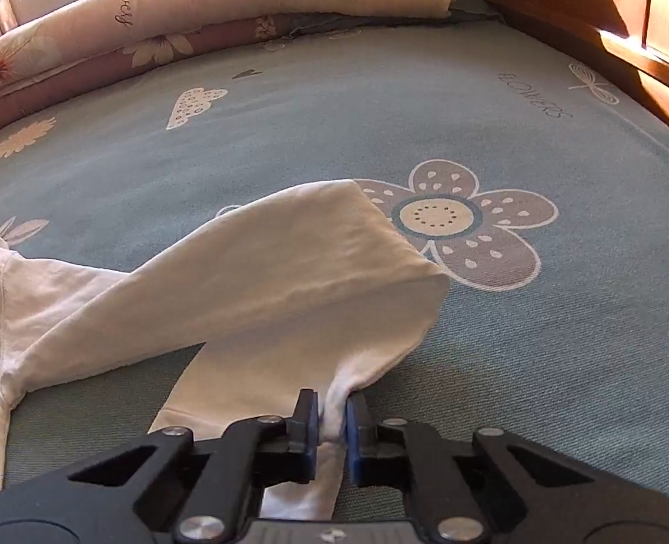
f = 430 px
<question>How far away from the viewer does the spot at (152,457) sit?
[A] 16 centimeters [B] 35 centimeters [C] 7 centimeters [D] 77 centimeters</question>
<answer>C</answer>
<question>From where this photo was taken, how far away is the spot at (59,207)?
[A] 37 centimeters [B] 22 centimeters [C] 13 centimeters [D] 8 centimeters</question>
<answer>A</answer>
<question>What's the camera's distance to the spot at (571,80)?
[A] 23 centimeters [B] 44 centimeters</question>
<answer>B</answer>
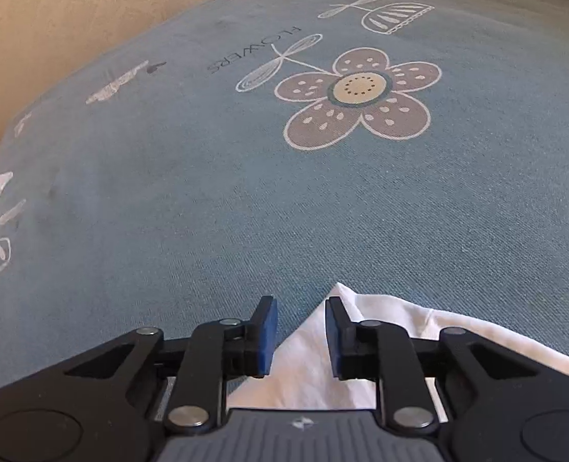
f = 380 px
<question>How far away from the viewer does the spot at (190,33) sit?
[A] 107 centimeters [B] 64 centimeters [C] 39 centimeters [D] 23 centimeters</question>
<answer>B</answer>
<question>From where this photo was taken, how far away is the spot at (52,135)?
[A] 55 centimeters [B] 187 centimeters [C] 101 centimeters</question>
<answer>A</answer>
<question>What's the camera's distance to the spot at (371,239)?
[A] 22 centimeters [B] 193 centimeters [C] 45 centimeters [D] 93 centimeters</question>
<answer>A</answer>
